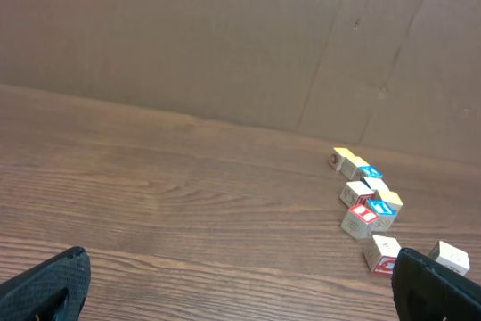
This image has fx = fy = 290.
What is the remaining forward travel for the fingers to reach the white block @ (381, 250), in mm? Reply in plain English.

The remaining forward travel before the fingers are even with the white block @ (381, 250) is 171 millimetres.

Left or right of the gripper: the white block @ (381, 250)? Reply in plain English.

Relative to my fingers, the white block @ (381, 250) is on my right.

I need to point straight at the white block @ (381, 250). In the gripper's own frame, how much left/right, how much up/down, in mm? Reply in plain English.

Aligning the claw with the white block @ (381, 250) in the tool frame takes 160 millimetres right and 155 millimetres down.

